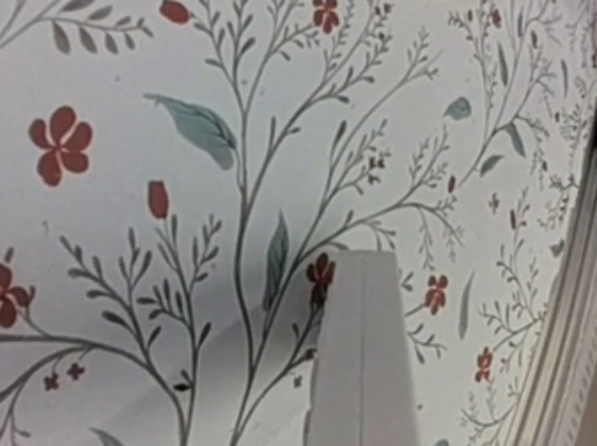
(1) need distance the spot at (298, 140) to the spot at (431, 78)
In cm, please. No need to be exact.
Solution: 9
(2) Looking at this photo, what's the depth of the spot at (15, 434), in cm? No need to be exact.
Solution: 12
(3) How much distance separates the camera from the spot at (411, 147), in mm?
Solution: 232
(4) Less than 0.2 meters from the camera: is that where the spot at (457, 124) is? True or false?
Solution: False
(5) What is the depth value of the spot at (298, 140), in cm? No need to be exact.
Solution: 19
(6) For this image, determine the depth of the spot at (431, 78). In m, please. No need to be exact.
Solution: 0.24
